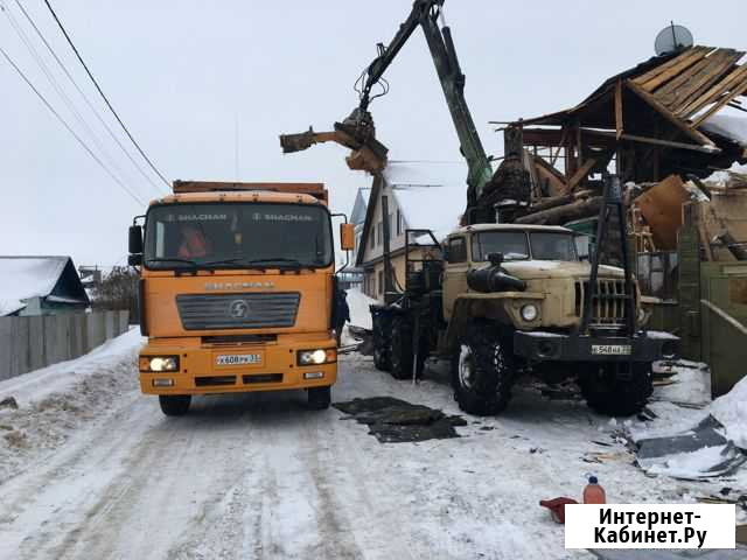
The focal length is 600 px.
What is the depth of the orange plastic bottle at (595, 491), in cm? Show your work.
Endpoints: (593, 474), (593, 504)
Actual size ≈ 20.0 cm
Size in pixels = 504 − 474 = 30 px
Depth = focal length × actual size ÷ size in pixels = 600 × 20.0 ÷ 30 = 400.0 cm
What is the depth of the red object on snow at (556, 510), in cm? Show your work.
Endpoints: (539, 502), (564, 518)
Actual size ≈ 21.1 cm
Size in pixels = √((564 − 539)² + (518 − 502)²) = 30 px
Depth = focal length × actual size ÷ size in pixels = 600 × 21.1 ÷ 30 = 422.0 cm
